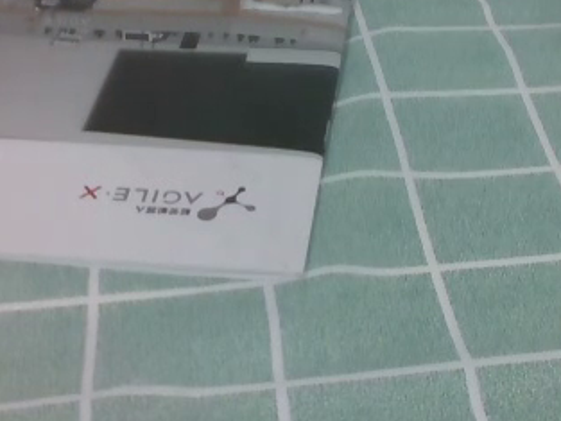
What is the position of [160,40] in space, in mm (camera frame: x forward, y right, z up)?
(396, -43, 62)

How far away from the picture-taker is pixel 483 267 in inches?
12.11

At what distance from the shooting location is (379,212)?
326 millimetres

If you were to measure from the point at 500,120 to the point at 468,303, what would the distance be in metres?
0.09

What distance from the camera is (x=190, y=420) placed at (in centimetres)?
26.8

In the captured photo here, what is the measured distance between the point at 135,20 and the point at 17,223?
11.3 cm

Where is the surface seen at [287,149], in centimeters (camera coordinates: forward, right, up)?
(34.6, 0.2, 1.9)

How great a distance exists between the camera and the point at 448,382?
275mm

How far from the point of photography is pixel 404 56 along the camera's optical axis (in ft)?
1.27

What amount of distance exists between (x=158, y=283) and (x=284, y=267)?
35mm

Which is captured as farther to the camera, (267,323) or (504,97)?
(504,97)

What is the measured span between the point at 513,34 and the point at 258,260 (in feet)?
0.50

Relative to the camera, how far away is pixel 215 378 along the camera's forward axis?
0.910 ft

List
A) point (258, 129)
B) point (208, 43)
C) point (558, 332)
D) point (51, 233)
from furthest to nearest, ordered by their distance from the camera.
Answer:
1. point (208, 43)
2. point (258, 129)
3. point (51, 233)
4. point (558, 332)

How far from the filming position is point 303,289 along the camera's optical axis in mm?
301

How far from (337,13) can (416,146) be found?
8.1cm

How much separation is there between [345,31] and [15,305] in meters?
0.17

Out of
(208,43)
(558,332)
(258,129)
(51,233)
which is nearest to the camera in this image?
(558,332)

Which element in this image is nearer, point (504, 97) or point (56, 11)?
point (504, 97)

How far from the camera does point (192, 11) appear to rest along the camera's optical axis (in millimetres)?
410

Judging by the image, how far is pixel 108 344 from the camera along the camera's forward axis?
11.29 inches

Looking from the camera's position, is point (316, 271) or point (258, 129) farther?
point (258, 129)

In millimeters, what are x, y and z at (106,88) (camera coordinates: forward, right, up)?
(374, -59, 42)
